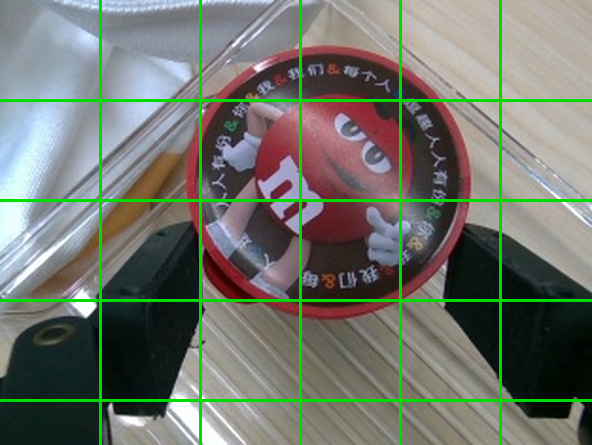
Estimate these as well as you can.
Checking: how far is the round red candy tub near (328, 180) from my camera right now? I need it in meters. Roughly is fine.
Roughly 0.08 m.
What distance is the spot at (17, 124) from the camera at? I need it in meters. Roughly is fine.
0.12 m or so.
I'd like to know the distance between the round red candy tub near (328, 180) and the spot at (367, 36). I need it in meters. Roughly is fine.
Straight line: 0.14 m.
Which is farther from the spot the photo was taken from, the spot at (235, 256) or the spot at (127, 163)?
The farther one is the spot at (127, 163).
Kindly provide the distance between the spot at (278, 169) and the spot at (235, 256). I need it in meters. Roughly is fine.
0.02 m
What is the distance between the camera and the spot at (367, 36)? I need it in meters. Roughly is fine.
The depth is 0.19 m.
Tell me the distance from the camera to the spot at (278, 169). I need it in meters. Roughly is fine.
Looks like 0.08 m.
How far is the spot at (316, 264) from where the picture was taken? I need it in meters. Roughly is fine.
It's 0.08 m away.
